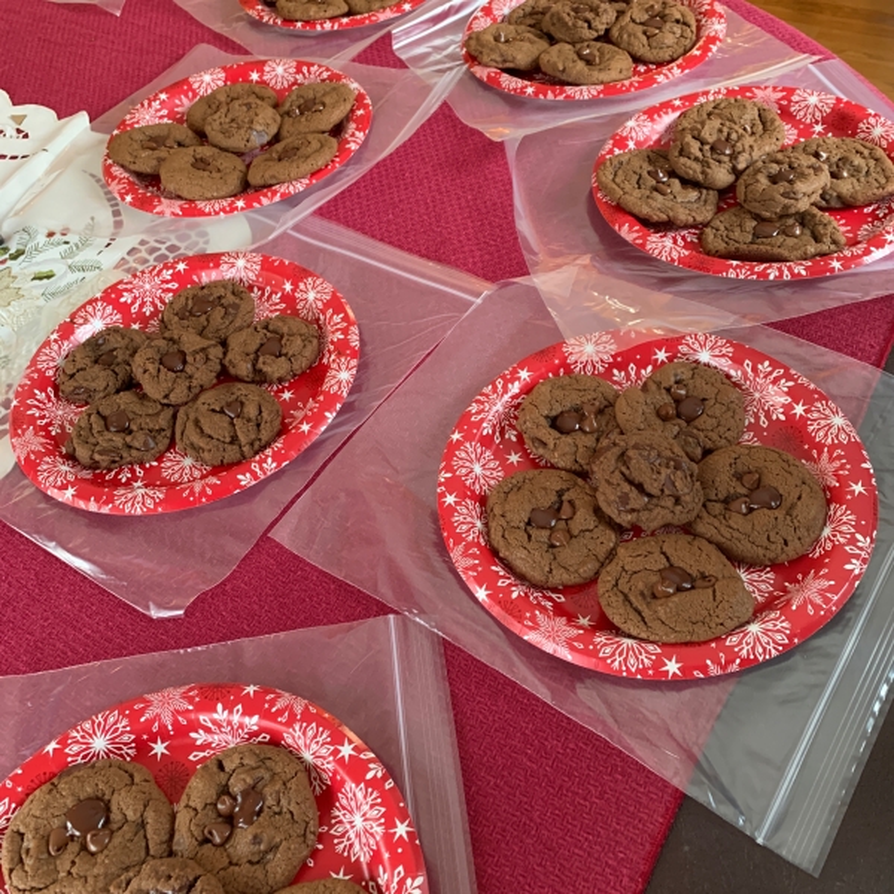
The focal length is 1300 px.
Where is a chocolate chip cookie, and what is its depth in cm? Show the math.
Location: (674, 590)
Edge pixels: (599, 580), (753, 601)
Size in pixels = √((753 − 599)² + (601 − 580)²) = 155 px
Physical size ≈ 7.3 cm
Depth = focal length × physical size ÷ size in pixels = 1300 × 7.3 ÷ 155 = 61.2 cm
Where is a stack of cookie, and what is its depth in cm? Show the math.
Location: (651, 493)
Edge pixels: (505, 479), (818, 535)
Size in pixels = √((818 − 505)² + (535 − 479)²) = 318 px
Physical size ≈ 15.7 cm
Depth = focal length × physical size ÷ size in pixels = 1300 × 15.7 ÷ 318 = 64.2 cm
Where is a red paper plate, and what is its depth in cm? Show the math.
Location: (578, 607)
Edge pixels: (438, 499), (876, 517)
Size in pixels = √((876 − 438)² + (517 − 499)²) = 438 px
Physical size ≈ 21.8 cm
Depth = focal length × physical size ÷ size in pixels = 1300 × 21.8 ÷ 438 = 64.7 cm
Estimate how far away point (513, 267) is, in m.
0.814
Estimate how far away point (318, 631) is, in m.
0.645
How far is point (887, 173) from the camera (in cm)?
76.8
